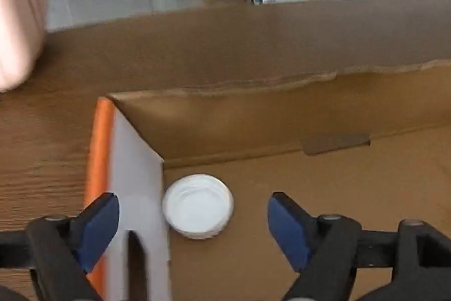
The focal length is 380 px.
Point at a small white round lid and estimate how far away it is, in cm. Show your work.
Pixel: (197, 206)
Endpoints: (170, 186), (226, 224)
Size in pixels = √((226 - 170)² + (224 - 186)²) = 68 px
Actual size ≈ 4.3 cm
Distance from the camera = focal length × actual size / size in pixels = 380 × 4.3 / 68 = 24.0 cm
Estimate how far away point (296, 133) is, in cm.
25.7
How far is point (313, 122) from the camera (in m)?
0.252
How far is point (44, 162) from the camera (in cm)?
27.6
